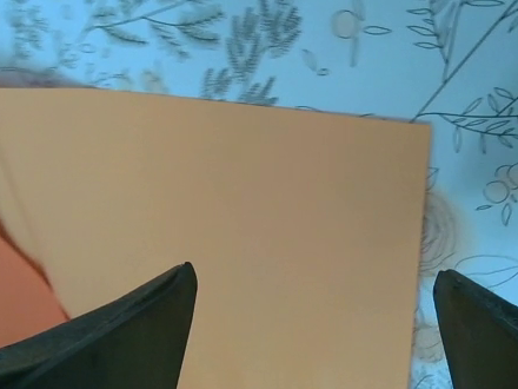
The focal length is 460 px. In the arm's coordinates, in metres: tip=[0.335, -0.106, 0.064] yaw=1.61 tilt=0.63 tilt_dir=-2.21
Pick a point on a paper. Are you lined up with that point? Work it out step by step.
Paper: pixel (291, 208)
Going straight down, the gripper lands at: (373, 217)
Gap right in the image ≈ -0.038 m
Gap up in the image ≈ -0.005 m
Image right, in the arm's axes = (cos(yaw), sin(yaw)) = (cos(1.61), sin(1.61)) = (-0.039, 0.999)
Image up, in the arm's axes = (-sin(yaw), cos(yaw)) = (-0.999, -0.039)
Move = gap right × image right + gap up × image up = -0.038 × (-0.039, 0.999) + (-0.005) × (-0.999, -0.039) = (0.006, -0.038) m
New position = tip + move = (0.335, -0.106) + (0.006, -0.038) = (0.341, -0.144) m
Distance to move = √(0.006² + (-0.038)²) = 0.038 m
Lined up (within 0.02 m)? 0.038 ≥ 0.02, so no
